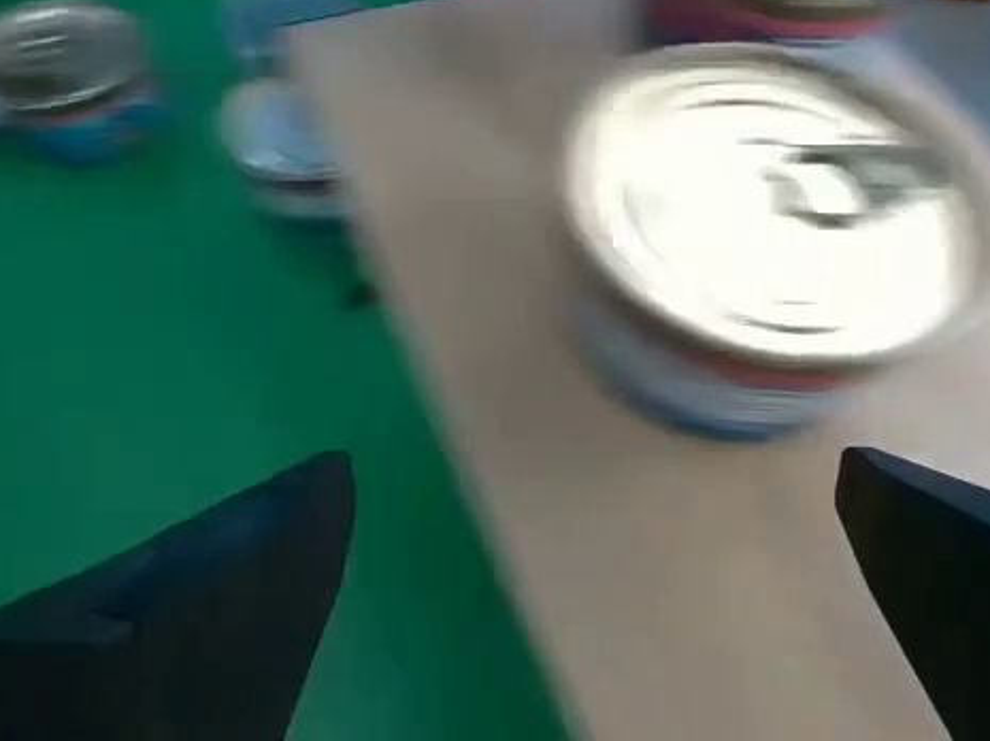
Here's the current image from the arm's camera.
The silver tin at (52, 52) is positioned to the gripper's left.
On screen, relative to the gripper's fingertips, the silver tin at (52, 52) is higher.
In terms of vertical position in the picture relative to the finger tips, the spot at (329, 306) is further up.
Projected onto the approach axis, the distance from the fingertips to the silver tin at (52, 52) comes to 29.0cm.
